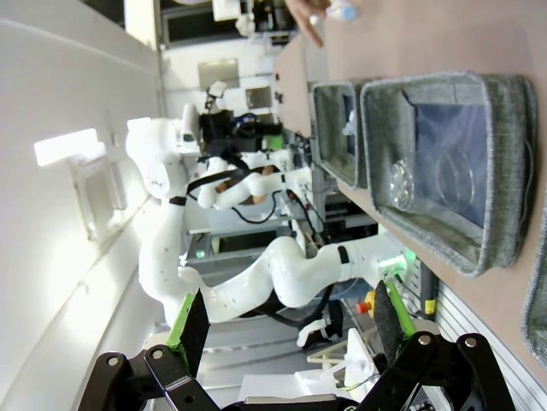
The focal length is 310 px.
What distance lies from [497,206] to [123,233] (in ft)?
11.243

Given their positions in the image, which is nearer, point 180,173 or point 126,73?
point 180,173

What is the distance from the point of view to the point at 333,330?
3.135 meters

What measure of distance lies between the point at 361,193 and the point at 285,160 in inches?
69.69

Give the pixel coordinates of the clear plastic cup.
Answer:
(402, 180)

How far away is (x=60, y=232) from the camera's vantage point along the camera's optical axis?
1.987 meters

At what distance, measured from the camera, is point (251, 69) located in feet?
18.400

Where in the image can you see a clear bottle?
(342, 11)

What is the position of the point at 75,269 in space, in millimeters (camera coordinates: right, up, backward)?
(-1555, -456, -2110)

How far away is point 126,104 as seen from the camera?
362.6cm

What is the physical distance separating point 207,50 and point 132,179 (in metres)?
3.240

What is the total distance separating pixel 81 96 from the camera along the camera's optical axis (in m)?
2.463

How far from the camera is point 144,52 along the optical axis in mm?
4391

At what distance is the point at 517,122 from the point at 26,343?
7.331 feet

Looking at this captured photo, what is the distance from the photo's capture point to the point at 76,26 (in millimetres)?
2237

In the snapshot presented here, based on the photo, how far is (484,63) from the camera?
290mm

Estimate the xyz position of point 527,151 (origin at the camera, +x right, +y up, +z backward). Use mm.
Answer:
(255, 60, -237)

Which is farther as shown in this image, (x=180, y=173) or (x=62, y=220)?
(x=62, y=220)

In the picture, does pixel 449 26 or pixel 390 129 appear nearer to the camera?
pixel 449 26
